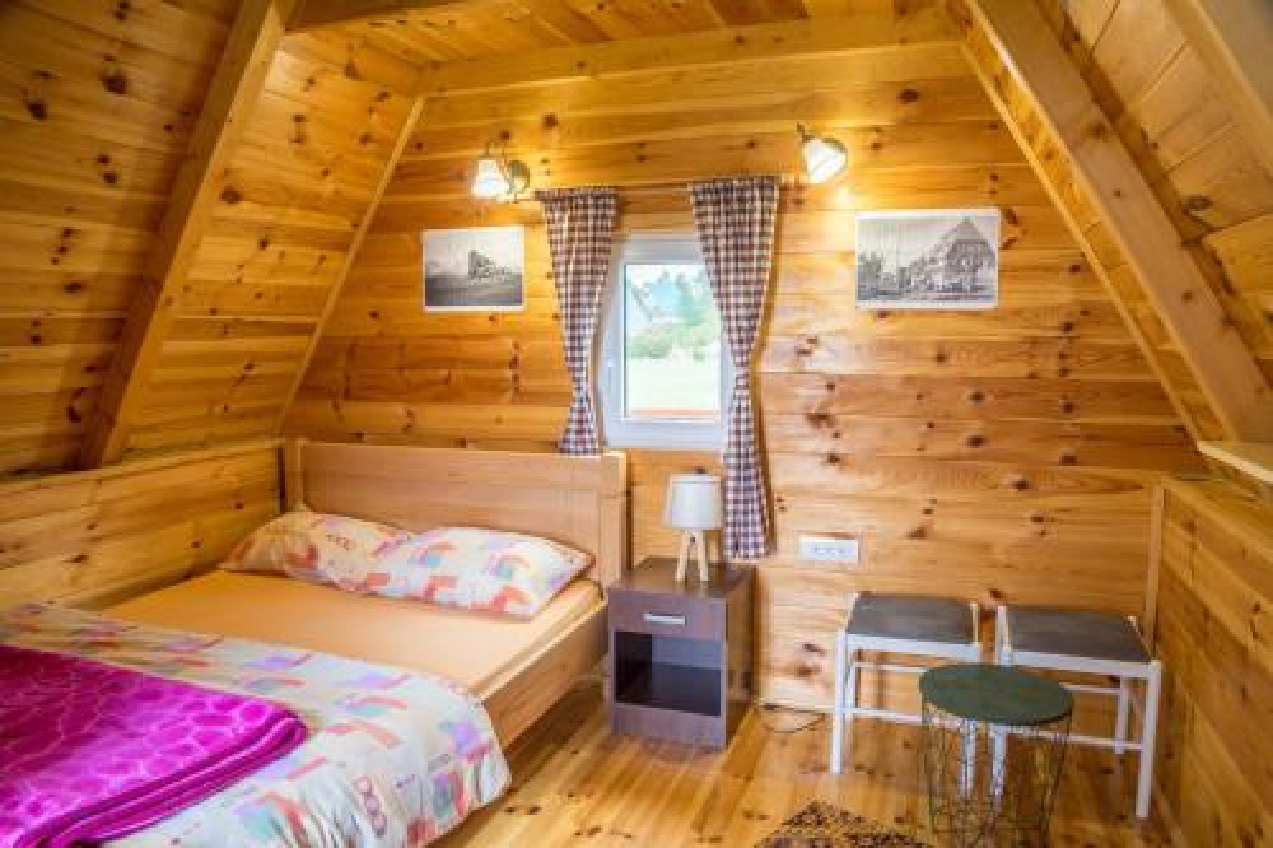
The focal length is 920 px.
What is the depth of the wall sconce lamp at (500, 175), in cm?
335.5
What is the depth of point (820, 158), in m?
2.977
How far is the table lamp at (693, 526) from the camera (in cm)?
319.7
